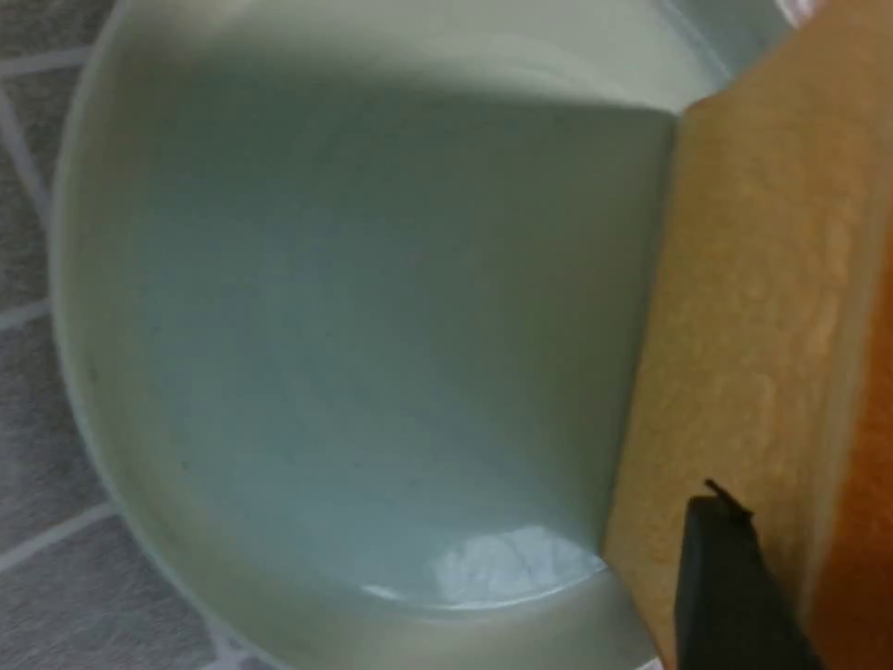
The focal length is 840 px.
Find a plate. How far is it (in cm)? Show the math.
Location: (364, 170)
Endpoints: (57, 335), (639, 335)
Span in the image = 639 - 57 = 582 px
Physical span: about 11.5 cm
Distance from the camera = focal length * physical span / span in the image = 840 * 11.5 / 582 = 16.6 cm
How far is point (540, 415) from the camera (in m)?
0.184
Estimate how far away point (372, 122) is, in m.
0.157
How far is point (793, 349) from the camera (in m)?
0.118
